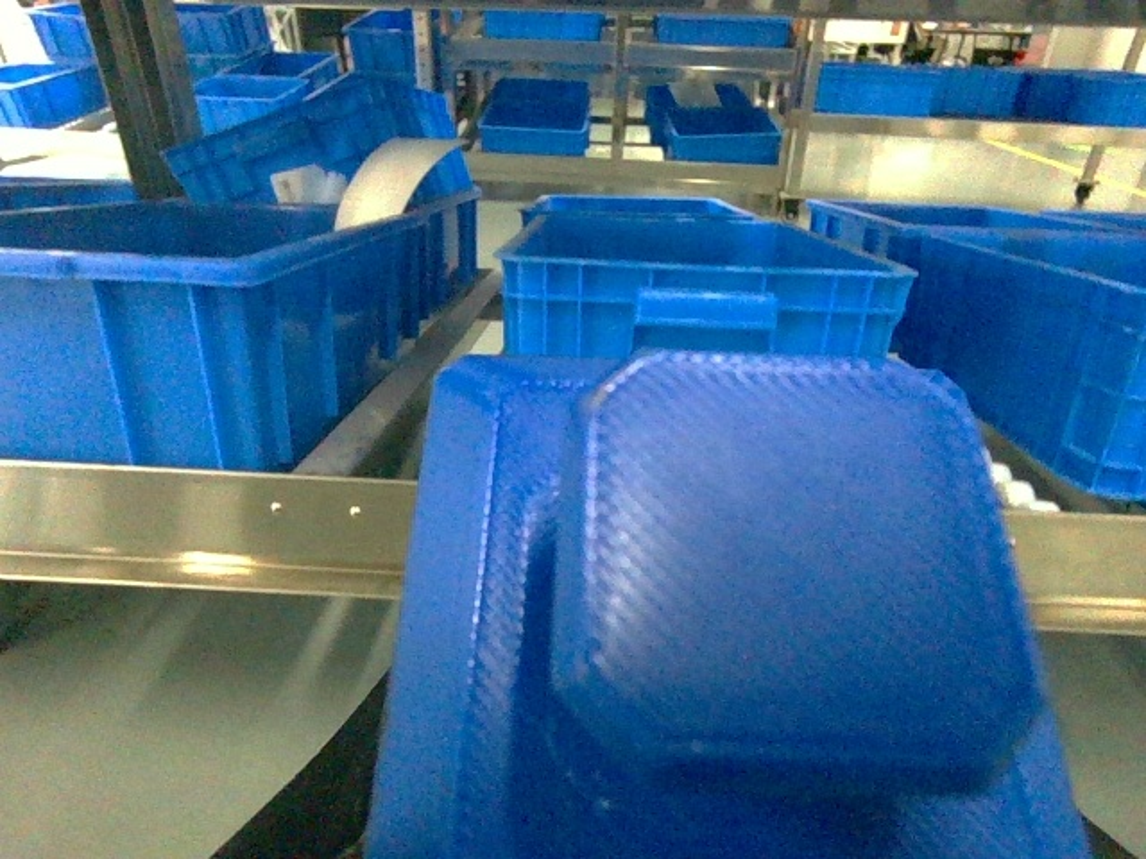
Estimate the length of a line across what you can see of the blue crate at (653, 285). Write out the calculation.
Actual size ~ 30.5 cm
Edge pixels: (505, 285), (910, 285)
Size in the image = 910 - 505 = 405 px
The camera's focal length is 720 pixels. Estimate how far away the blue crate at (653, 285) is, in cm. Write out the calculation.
Distance from the camera = focal length * actual size / size in the image = 720 * 30.5 / 405 = 54.2 cm
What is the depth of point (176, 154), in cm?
90.5
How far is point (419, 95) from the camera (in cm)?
106.3
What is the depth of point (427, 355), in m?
0.82
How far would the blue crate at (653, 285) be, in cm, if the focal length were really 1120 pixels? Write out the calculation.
Distance from the camera = focal length * actual size / size in the image = 1120 * 30.5 / 405 = 84.3 cm
